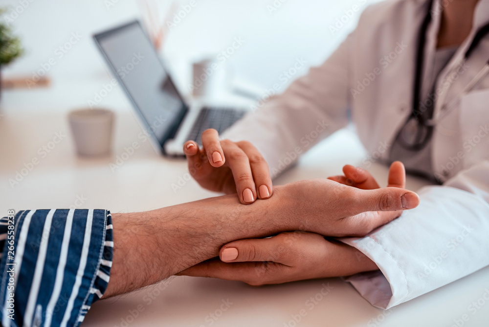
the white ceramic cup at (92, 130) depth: 36 in
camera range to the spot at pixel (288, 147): 37 in
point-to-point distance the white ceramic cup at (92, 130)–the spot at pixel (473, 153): 25 in
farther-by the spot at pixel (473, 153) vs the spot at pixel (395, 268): 6 in
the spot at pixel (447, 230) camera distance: 27 in
